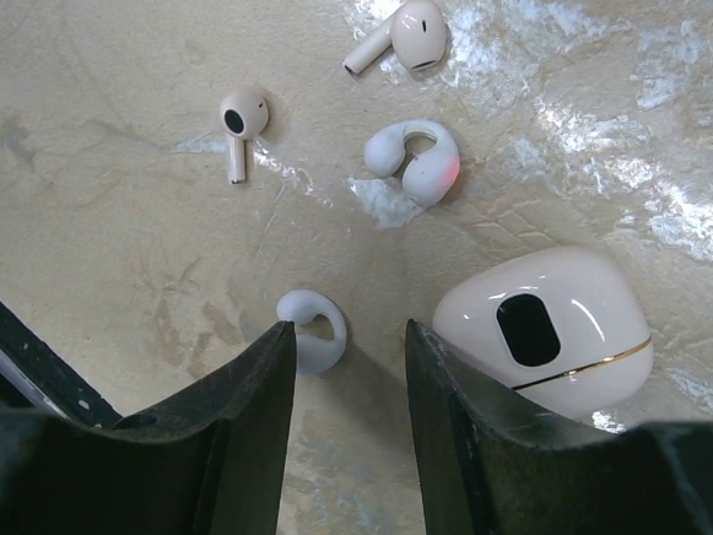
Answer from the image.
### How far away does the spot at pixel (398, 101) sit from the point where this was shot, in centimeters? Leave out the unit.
14.7

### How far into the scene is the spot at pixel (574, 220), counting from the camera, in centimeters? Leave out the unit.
13.6

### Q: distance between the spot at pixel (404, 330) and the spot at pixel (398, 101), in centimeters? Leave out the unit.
7.2

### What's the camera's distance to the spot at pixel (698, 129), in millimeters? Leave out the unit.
124

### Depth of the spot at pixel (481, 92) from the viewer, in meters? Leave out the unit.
0.139

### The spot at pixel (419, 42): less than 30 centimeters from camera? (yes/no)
Yes.

